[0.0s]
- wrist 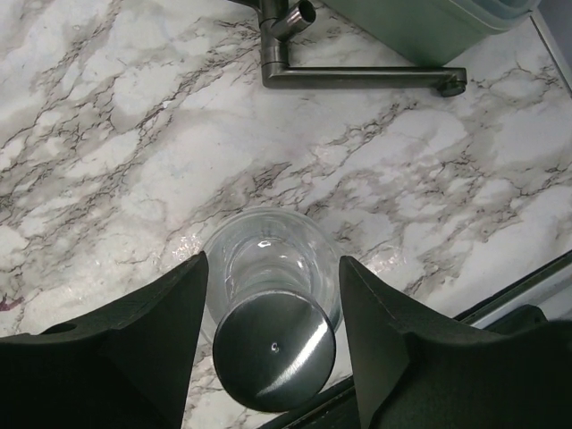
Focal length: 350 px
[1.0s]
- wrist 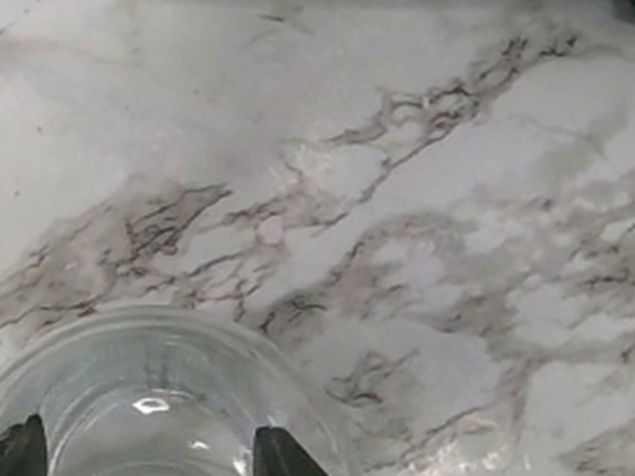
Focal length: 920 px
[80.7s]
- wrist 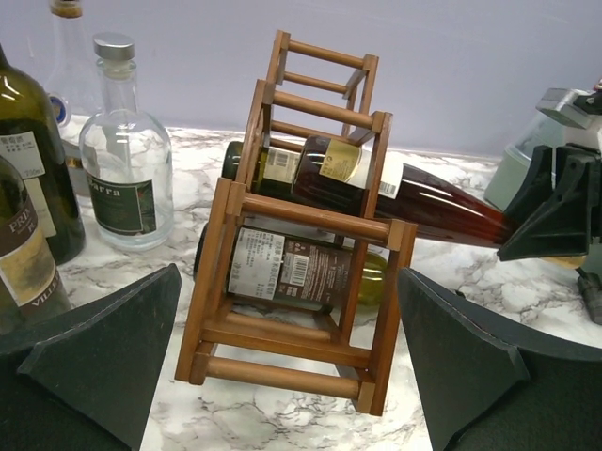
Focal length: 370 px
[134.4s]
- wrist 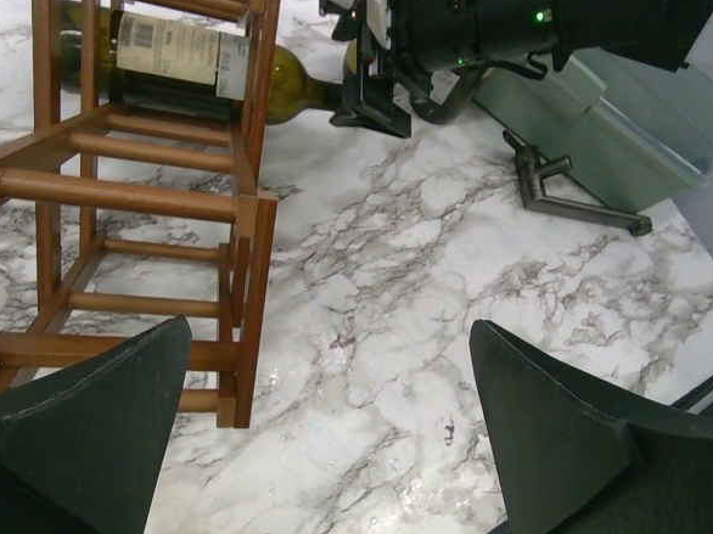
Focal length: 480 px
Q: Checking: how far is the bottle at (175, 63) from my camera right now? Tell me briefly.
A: Estimated at 39.3 cm.
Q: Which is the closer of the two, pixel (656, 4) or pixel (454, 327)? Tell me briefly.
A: It looks like pixel (656, 4) is nearer.
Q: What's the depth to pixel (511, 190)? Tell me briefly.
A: It's roughly 61.6 cm from the lens.
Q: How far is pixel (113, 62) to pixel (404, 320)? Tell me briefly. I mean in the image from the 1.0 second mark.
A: ~14.0 cm
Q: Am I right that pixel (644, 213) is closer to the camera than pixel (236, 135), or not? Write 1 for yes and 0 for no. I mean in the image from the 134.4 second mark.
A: 0
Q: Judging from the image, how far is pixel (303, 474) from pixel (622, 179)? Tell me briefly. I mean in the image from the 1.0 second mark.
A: Estimated: 27.3 cm.
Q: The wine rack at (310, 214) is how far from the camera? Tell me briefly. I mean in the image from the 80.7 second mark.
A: The camera is 23.4 cm from the wine rack at (310, 214).
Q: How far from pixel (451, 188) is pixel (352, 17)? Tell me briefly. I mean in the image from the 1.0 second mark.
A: Best guess: 7.2 cm.
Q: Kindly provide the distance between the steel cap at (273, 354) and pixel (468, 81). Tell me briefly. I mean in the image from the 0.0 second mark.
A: Roughly 36.8 cm in a straight line.
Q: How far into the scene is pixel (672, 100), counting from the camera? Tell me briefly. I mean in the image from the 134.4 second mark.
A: It's roughly 53.0 cm from the lens.
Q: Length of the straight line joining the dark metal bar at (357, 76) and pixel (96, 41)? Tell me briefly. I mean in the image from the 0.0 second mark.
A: About 24.8 cm apart.
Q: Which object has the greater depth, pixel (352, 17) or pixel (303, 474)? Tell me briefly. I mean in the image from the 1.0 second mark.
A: Looks like pixel (352, 17).
